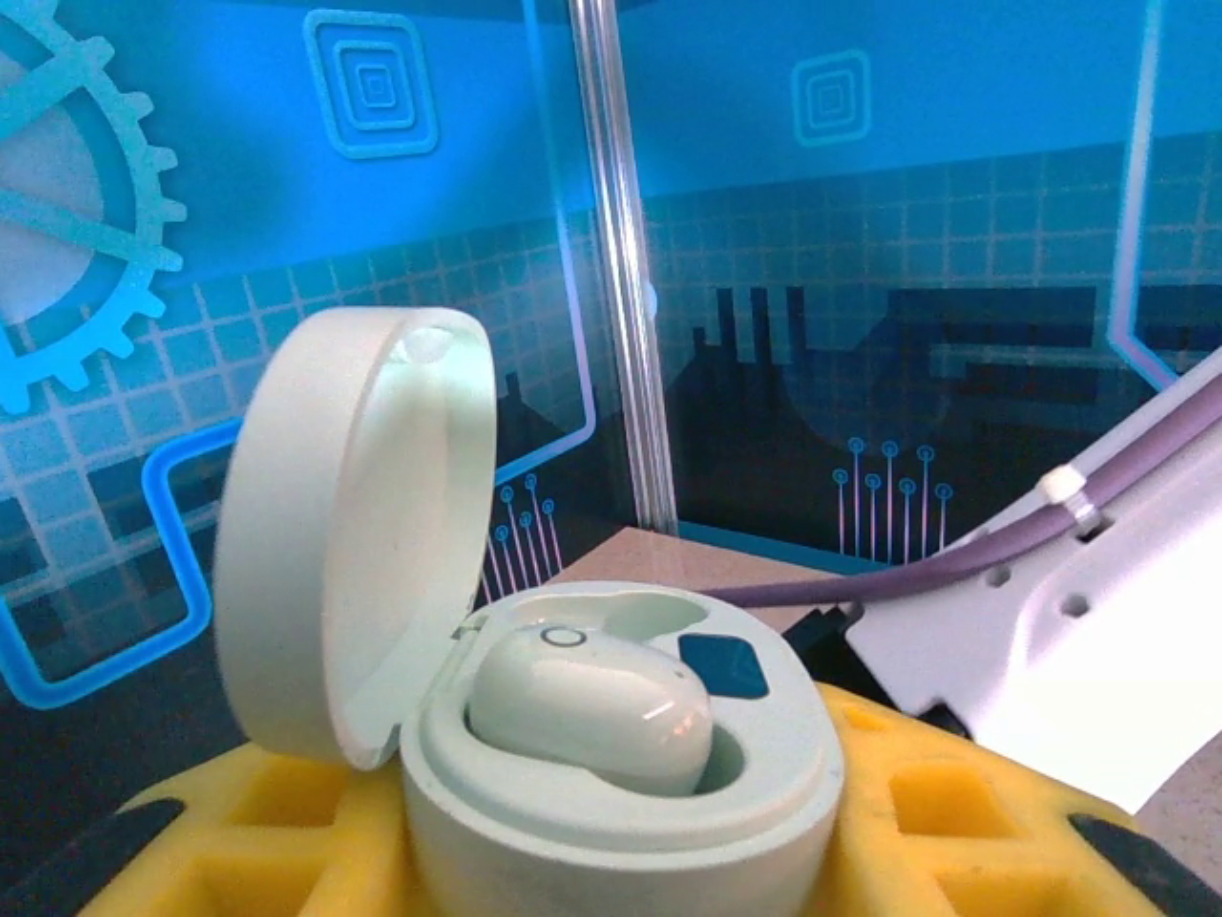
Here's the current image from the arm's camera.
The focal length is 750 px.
From the camera's view, which side of the seated earbud at (596, 702) faces away from the lid, right or left, so a sideways reach there won't hit the lid?
Right.
If I stand where the camera is, which way do I move my hand to go from the seated earbud at (596, 702) to the lid, right or left?
Left.
If this photo were rotated 180 degrees, which would then sit nearer the bottom edge, the lid or the seated earbud at (596, 702)?
The lid.
